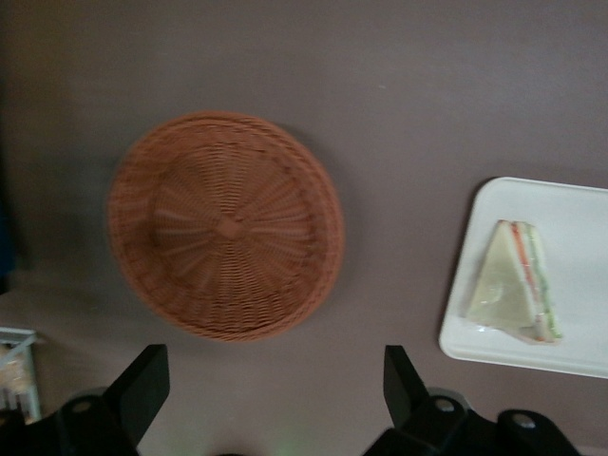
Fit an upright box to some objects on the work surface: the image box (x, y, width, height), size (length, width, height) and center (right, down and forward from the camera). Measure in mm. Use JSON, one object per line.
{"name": "brown wicker basket", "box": [108, 111, 236, 230], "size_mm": [282, 282, 58], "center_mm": [-97, 3, 474]}

